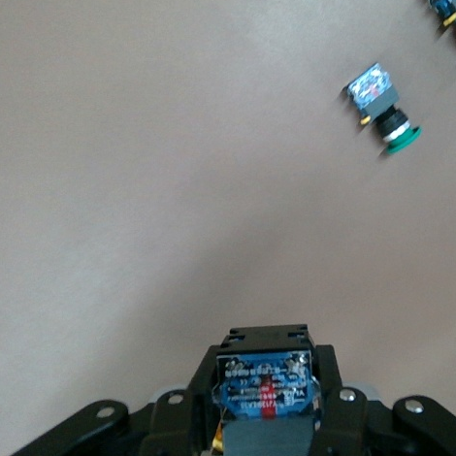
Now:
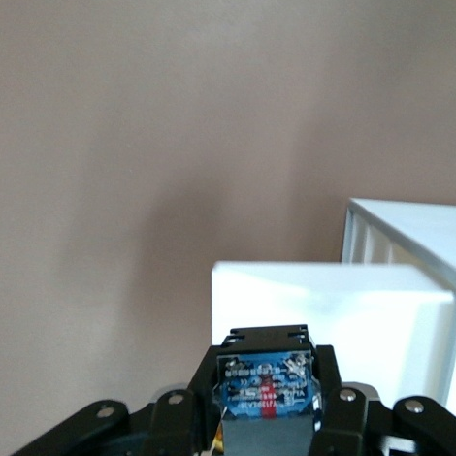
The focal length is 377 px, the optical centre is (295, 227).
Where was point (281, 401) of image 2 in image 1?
moved
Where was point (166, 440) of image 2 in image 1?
on the gripper
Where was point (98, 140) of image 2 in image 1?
[69, 322]
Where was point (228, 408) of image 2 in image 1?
moved
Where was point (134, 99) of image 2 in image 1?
[120, 297]
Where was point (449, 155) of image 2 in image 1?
hidden
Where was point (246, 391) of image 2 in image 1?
moved
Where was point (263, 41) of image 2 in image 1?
[271, 282]
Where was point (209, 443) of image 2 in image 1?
on the gripper
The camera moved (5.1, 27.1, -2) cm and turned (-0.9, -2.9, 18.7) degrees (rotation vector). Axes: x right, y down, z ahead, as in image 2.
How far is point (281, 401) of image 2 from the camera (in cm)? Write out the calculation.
Match in image 1: it moved, so can't triangulate
Depth ~ 13.4 cm
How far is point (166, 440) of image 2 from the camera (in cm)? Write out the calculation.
Match in image 1: it moves with the camera, so can't triangulate
Depth ~ 8.9 cm
